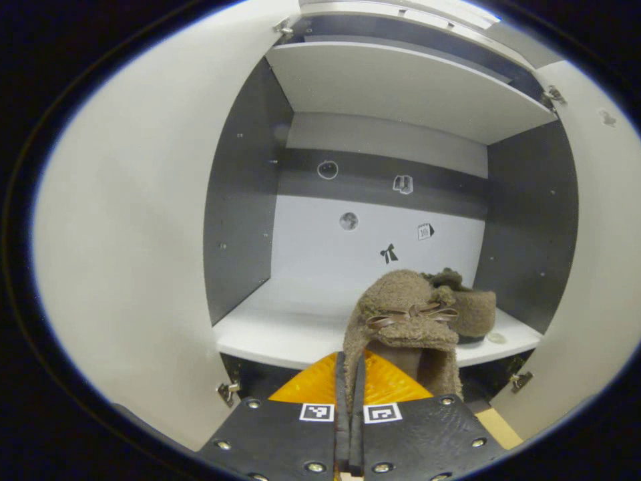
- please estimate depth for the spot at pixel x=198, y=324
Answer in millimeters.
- 198 mm.
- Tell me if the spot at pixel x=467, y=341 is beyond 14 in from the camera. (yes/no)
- No.
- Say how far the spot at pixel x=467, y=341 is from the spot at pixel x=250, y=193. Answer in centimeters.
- 42.0 cm.
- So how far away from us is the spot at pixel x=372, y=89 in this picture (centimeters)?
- 30.8 cm.
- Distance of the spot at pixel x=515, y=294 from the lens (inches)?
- 11.0 in.
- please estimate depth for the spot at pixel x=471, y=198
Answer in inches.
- 16.6 in.
